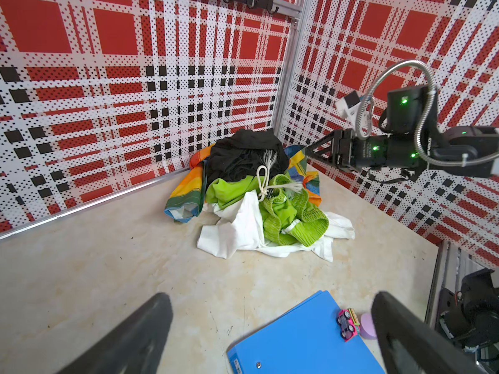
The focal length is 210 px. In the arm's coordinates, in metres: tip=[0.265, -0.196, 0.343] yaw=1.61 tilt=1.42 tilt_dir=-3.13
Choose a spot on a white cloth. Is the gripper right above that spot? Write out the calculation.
White cloth: pixel (236, 232)
Going straight down, the gripper lands: below the image
Gap right in the image ≈ -0.029 m
Gap up in the image ≈ 0.276 m
Image right, in the arm's axes = (cos(yaw), sin(yaw)) = (cos(1.61), sin(1.61)) = (-0.039, 0.999)
Image up, in the arm's axes = (-sin(yaw), cos(yaw)) = (-0.999, -0.039)
Move = gap right × image right + gap up × image up = -0.029 × (-0.039, 0.999) + 0.276 × (-0.999, -0.039) = (-0.275, -0.040) m
Goal = tip + move = (0.265, -0.196) + (-0.275, -0.040) = (-0.010, -0.236) m
Distance to move = √((-0.275)² + (-0.040)²) = 0.278 m
Lined up (within 0.02 m)? 0.278 ≥ 0.02, so no
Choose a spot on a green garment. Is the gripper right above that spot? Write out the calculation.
Green garment: pixel (282, 209)
Going straight down, the gripper lands: below the image
Gap right in the image ≈ 0.071 m
Gap up in the image ≈ 0.331 m
Image right, in the arm's axes = (cos(yaw), sin(yaw)) = (cos(1.61), sin(1.61)) = (-0.039, 0.999)
Image up, in the arm's axes = (-sin(yaw), cos(yaw)) = (-0.999, -0.039)
Move = gap right × image right + gap up × image up = 0.071 × (-0.039, 0.999) + 0.331 × (-0.999, -0.039) = (-0.333, 0.058) m
Goal = tip + move = (0.265, -0.196) + (-0.333, 0.058) = (-0.068, -0.138) m
Distance to move = √((-0.333)² + 0.058²) = 0.338 m
Lined up (within 0.02 m)? 0.338 ≥ 0.02, so no
